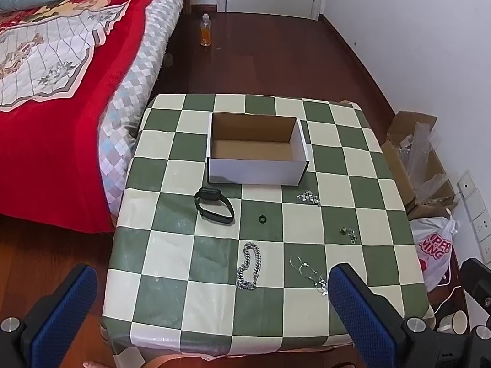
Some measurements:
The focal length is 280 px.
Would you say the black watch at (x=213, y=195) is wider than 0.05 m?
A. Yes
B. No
A
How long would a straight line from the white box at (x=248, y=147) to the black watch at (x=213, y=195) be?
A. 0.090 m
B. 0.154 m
B
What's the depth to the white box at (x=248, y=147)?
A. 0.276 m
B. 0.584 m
B
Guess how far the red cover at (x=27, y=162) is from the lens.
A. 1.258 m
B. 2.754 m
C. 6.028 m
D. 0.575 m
D
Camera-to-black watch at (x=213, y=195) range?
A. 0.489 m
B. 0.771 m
A
